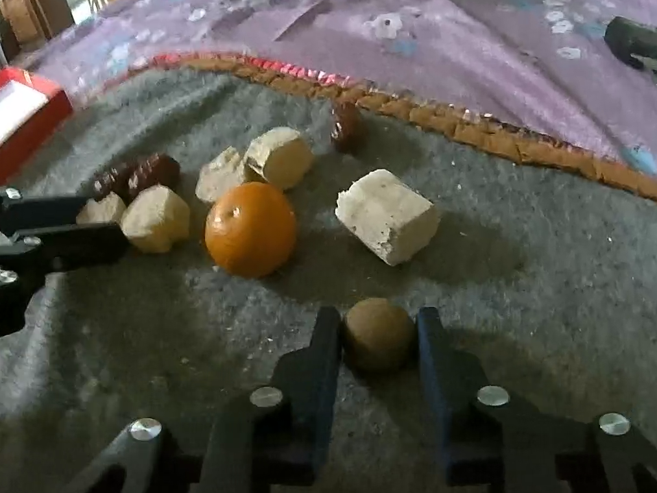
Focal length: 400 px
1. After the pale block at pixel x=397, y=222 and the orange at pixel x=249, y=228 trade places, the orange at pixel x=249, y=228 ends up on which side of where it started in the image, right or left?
right
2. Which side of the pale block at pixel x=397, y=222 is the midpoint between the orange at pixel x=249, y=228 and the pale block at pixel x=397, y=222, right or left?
left
